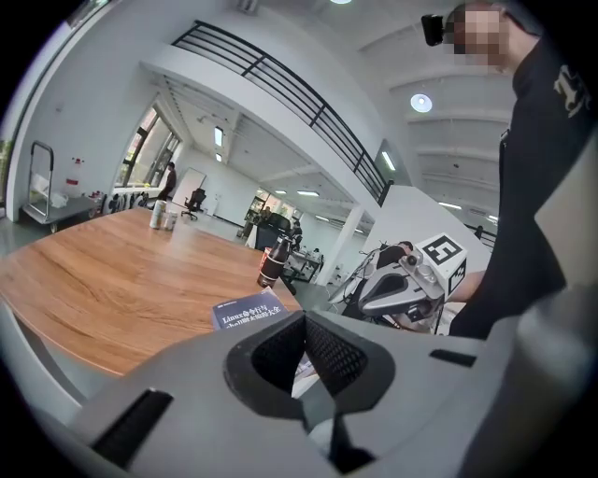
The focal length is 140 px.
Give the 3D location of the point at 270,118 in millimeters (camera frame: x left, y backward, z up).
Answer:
(511, -1785, 1949)

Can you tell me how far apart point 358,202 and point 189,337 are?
3807 millimetres

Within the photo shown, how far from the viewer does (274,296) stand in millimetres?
406

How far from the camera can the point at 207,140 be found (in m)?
3.936

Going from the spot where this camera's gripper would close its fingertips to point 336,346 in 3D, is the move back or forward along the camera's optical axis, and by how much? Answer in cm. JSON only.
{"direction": "back", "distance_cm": 4.5}

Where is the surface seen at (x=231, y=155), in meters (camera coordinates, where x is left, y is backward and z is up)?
(2.725, -4.559, 3.270)

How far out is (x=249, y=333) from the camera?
2.61 inches

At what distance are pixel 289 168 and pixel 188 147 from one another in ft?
14.775

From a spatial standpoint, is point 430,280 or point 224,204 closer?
point 430,280

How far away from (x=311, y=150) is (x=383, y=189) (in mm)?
2997

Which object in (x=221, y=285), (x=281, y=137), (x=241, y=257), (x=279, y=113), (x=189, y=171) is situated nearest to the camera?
(x=221, y=285)

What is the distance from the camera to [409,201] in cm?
336.0

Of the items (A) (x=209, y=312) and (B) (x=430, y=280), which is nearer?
(B) (x=430, y=280)

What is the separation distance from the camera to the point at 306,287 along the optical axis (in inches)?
123.84

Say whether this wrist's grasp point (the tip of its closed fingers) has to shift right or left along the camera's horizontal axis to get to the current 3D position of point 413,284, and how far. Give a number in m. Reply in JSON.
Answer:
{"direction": "right", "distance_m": 0.173}

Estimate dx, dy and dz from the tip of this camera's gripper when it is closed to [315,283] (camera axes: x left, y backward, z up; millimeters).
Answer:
(-326, -3567, -1083)

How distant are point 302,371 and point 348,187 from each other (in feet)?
11.146

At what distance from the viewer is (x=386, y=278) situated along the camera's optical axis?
221mm

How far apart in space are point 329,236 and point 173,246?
528.8cm

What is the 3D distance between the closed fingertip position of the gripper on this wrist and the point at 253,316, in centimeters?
29.8

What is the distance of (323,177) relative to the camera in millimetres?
3566

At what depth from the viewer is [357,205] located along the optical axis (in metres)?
3.590

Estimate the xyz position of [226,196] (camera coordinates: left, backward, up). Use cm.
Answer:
(313.4, -525.3, 183.5)

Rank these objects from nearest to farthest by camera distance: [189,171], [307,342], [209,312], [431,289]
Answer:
[307,342]
[431,289]
[209,312]
[189,171]

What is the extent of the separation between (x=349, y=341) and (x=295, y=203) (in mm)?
5677

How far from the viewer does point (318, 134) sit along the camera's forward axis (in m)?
2.274
